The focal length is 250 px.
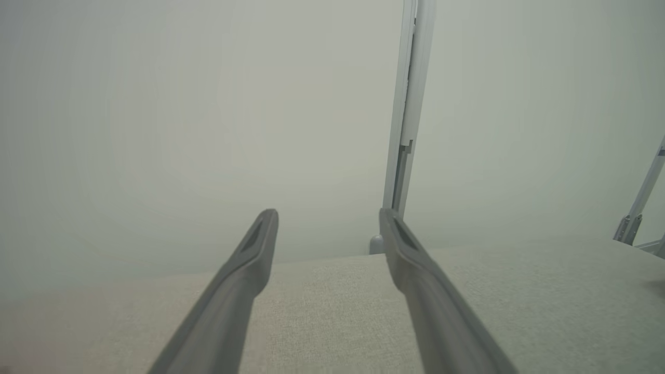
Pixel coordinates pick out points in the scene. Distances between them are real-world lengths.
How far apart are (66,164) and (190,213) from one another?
248 millimetres

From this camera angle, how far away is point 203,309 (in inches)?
2.44

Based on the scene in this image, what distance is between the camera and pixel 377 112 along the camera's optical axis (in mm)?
595

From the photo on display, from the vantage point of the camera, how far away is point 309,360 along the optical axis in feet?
0.76

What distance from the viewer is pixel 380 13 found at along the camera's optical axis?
1.701 feet

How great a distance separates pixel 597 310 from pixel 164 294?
530 millimetres

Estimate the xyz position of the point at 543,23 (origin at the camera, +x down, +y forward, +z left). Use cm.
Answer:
(-43.8, 59.4, -52.2)

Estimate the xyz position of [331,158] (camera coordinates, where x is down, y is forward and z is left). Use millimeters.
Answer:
(-99, 609, 2)

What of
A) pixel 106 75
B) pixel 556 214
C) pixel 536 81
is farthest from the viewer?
pixel 556 214

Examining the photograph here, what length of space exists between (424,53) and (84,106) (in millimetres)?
703

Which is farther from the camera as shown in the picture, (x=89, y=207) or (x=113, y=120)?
(x=89, y=207)

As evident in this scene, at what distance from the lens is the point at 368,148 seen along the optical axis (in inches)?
24.50

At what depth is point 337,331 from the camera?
0.860 feet

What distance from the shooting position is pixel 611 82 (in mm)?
695

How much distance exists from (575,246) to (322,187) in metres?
0.52

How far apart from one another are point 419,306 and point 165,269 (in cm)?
70.0

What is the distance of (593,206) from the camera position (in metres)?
0.86

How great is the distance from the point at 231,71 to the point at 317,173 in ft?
0.91

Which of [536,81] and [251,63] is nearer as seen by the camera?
[251,63]

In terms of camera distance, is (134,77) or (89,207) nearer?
(134,77)

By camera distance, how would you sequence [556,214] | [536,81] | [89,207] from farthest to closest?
1. [556,214]
2. [536,81]
3. [89,207]

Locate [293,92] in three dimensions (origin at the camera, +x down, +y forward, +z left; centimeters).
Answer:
(-22.9, 53.8, 8.2)

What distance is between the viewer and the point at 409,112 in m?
0.62
